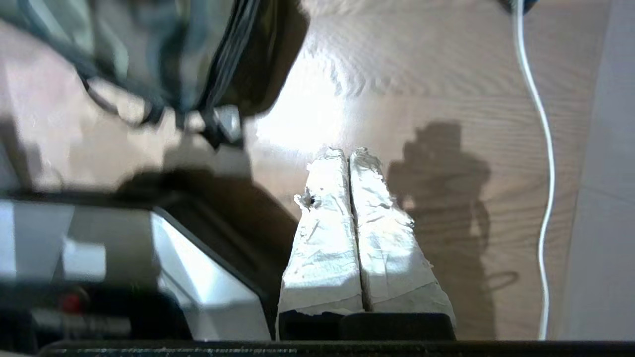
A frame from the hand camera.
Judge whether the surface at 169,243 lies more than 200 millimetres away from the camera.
yep
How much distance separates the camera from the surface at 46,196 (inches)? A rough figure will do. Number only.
15
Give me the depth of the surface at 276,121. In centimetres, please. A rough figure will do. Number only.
56
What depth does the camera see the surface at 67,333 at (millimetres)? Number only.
421
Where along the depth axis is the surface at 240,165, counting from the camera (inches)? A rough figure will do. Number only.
23
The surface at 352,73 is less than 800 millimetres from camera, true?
yep
